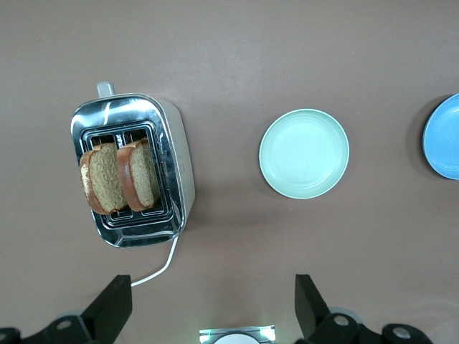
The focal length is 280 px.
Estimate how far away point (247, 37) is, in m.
0.573
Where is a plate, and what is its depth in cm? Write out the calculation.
Position in the image: (305, 145)
Opposite edges: (259, 154), (348, 154)
Apparent span = 348 - 259 = 89 px
Physical span ≈ 19.7 cm
Depth = focal length * physical span / apparent span = 280 * 19.7 / 89 = 62.0 cm
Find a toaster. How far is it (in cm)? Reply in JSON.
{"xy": [122, 120], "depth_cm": 42.3}
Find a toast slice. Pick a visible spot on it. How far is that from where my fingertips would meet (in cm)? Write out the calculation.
Where the fingertips would meet: at (214, 280), depth ≈ 16.4 cm
Toast slice: at (105, 198), depth ≈ 42.0 cm
Ahead = object depth - fingertip depth = 42.0 - 16.4 = 25.6 cm
Right of the fingertips ≈ -18.1 cm
Down from the fingertips ≈ -2.6 cm
Distance = sqrt(ahead^2 + right^2 + down^2) = sqrt(25.6^2 + (-18.1)^2 + (-2.6)^2) = 31.5 cm
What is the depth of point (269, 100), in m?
0.601
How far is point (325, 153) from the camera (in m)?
0.623
